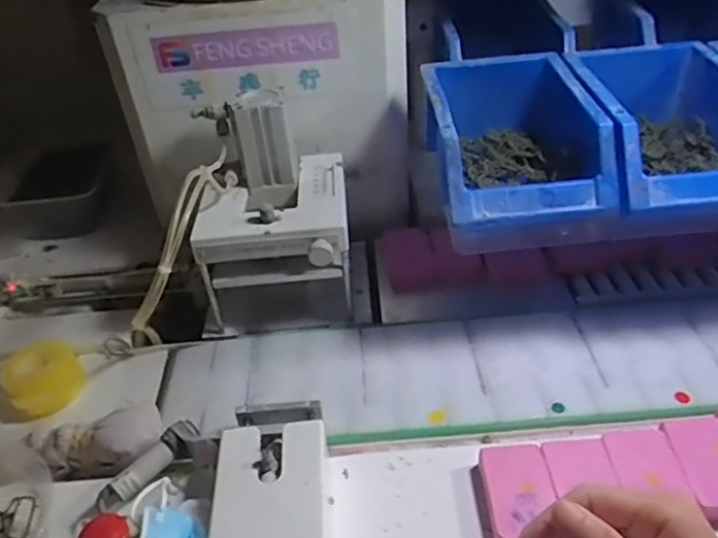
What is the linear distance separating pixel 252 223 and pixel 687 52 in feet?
1.325

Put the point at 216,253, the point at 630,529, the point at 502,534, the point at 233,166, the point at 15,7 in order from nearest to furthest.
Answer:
the point at 630,529, the point at 502,534, the point at 216,253, the point at 233,166, the point at 15,7

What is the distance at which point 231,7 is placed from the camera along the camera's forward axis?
53.0 cm

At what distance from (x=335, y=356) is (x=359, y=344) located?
23 mm

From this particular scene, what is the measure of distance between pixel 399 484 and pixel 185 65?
1.344ft

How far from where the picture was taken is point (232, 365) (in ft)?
1.748

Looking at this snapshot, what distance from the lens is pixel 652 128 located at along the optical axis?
56.3cm

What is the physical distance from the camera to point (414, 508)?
1.390 ft

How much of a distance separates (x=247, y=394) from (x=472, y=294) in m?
0.230

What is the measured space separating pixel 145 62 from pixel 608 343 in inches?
18.82

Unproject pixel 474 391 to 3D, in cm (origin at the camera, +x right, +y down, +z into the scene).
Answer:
(9.2, 9.8, 49.3)

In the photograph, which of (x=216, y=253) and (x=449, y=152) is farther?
(x=216, y=253)

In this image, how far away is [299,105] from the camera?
598mm

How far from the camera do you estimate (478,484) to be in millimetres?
434

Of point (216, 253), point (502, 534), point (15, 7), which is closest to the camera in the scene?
point (502, 534)

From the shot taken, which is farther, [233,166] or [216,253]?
[233,166]

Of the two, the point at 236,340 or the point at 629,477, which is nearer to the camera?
the point at 629,477

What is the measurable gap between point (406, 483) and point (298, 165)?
30.7 centimetres

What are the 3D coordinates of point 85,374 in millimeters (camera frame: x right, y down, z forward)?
(-248, 96, 556)

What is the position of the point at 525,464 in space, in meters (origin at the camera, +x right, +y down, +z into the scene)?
(0.115, 0.134, 0.423)

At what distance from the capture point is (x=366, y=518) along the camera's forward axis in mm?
423

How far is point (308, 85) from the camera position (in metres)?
0.576

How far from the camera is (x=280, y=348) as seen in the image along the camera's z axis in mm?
544
